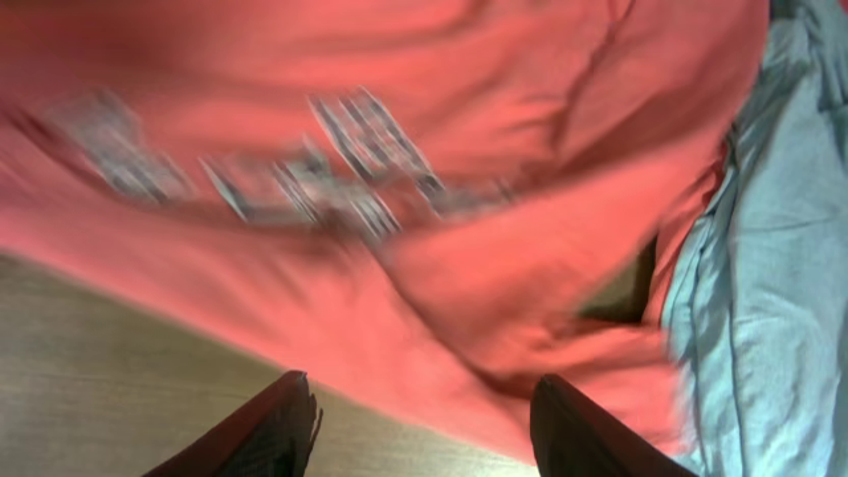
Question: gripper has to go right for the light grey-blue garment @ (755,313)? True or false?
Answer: true

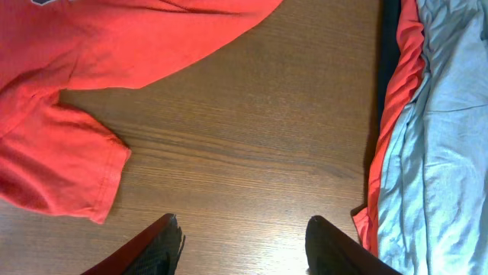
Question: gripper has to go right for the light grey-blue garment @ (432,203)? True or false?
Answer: true

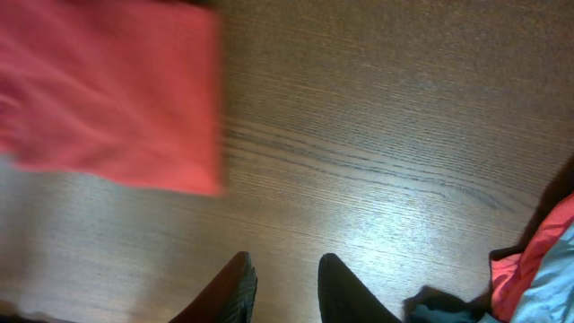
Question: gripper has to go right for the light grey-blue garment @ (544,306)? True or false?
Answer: true

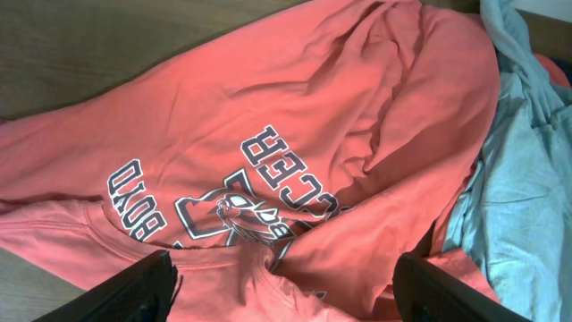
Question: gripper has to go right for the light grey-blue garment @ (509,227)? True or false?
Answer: true

